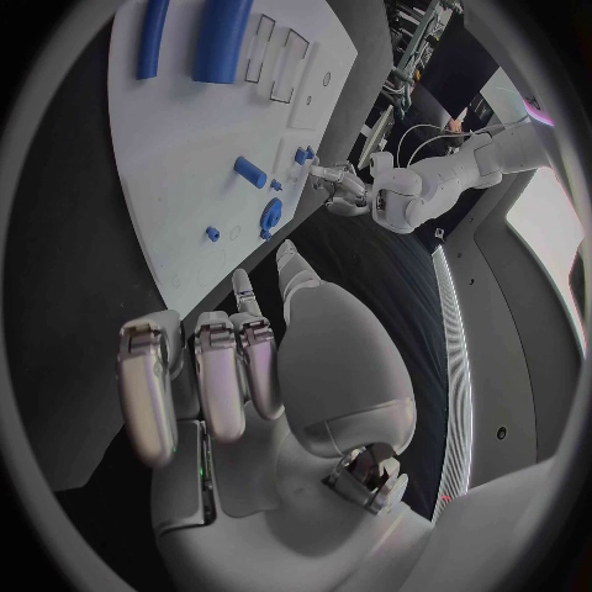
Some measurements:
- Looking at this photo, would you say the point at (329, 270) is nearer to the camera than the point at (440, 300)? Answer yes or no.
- yes
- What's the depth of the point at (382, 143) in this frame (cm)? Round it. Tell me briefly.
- Around 148 cm.
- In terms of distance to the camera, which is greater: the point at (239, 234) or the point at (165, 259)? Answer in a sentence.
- The point at (239, 234) lies farther out.
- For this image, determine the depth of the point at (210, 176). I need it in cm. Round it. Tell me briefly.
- 14 cm, roughly.
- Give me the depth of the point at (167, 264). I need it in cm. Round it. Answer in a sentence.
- I'd say 15 cm.
